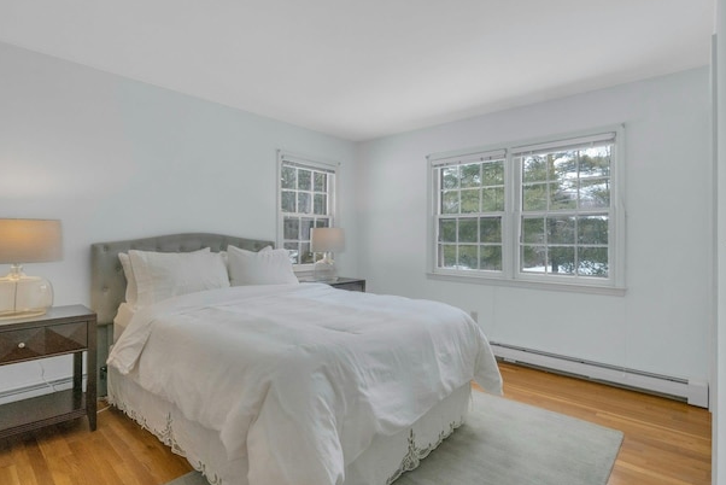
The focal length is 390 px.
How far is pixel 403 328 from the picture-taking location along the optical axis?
6.73 ft

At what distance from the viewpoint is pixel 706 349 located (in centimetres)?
291

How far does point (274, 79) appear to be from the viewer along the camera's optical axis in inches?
124

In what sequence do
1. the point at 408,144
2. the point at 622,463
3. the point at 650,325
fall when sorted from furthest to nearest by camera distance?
the point at 408,144
the point at 650,325
the point at 622,463

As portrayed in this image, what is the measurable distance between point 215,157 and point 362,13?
6.74 feet

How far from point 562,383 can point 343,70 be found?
314cm

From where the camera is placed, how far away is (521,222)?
389cm

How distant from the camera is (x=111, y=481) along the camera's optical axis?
1881 millimetres

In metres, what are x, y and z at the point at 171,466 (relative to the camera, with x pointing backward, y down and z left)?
(-2.02, 1.17, 1.00)

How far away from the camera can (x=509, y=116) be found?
3900 mm

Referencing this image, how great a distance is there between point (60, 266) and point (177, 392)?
1666 mm

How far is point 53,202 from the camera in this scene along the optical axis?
2747 mm

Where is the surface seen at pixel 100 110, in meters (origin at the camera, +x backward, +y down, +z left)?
(-2.96, -1.01, 2.01)

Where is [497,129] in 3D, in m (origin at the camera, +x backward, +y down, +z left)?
(-3.98, -1.14, -1.35)

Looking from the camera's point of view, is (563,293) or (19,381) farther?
(563,293)

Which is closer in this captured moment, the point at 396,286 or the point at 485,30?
the point at 485,30

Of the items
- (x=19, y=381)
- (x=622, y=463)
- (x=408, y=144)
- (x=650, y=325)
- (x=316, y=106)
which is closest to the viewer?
(x=622, y=463)

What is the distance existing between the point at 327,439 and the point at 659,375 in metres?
2.97

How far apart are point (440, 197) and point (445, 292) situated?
1.08 metres

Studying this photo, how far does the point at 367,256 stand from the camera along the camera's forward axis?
5.10 meters

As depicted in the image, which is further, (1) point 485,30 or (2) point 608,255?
(2) point 608,255

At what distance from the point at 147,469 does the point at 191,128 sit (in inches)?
106

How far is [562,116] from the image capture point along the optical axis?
141 inches
